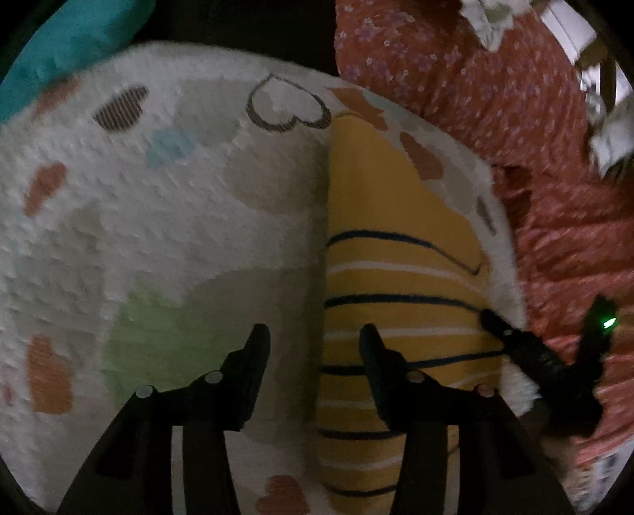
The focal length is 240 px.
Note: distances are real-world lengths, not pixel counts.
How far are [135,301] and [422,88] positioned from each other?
51.1 cm

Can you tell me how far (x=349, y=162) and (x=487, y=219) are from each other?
0.350 m

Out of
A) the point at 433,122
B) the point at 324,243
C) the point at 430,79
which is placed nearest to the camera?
the point at 324,243

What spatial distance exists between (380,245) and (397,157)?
109 millimetres

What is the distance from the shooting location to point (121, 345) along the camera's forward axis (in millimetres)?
116

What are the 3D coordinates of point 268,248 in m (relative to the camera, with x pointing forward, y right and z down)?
(0.179, -0.033, -0.012)

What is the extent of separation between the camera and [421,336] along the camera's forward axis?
144 millimetres

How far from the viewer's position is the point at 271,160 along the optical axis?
0.677 ft

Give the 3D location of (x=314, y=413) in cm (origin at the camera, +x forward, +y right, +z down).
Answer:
(15.3, 0.1, 10.7)

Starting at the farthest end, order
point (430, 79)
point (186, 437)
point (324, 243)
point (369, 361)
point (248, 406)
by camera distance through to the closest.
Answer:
point (430, 79) > point (324, 243) > point (369, 361) > point (248, 406) > point (186, 437)

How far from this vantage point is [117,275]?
0.129m

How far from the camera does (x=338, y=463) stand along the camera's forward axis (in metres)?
0.109

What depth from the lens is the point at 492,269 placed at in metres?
0.324

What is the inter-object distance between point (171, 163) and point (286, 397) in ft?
0.677

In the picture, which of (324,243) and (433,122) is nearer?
(324,243)

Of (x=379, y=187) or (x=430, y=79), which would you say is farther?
(x=430, y=79)

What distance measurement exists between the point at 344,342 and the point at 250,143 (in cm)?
19.1

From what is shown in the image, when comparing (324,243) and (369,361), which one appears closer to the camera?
(369,361)

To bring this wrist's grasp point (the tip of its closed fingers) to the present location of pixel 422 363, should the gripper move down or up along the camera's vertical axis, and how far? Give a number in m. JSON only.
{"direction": "down", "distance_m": 0.030}

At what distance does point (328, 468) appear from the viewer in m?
0.112

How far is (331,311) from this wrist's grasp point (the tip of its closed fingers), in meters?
0.022

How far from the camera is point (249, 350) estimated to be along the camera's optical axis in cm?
9.4

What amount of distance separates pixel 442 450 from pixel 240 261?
0.159m

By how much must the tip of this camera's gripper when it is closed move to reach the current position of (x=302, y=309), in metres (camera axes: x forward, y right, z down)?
(0.043, -0.007, -0.003)

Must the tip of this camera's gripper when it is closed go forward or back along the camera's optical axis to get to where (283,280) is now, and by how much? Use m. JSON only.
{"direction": "forward", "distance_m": 0.045}

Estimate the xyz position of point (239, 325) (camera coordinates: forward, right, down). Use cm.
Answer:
(15.3, -4.9, 4.0)

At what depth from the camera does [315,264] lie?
0.190 meters
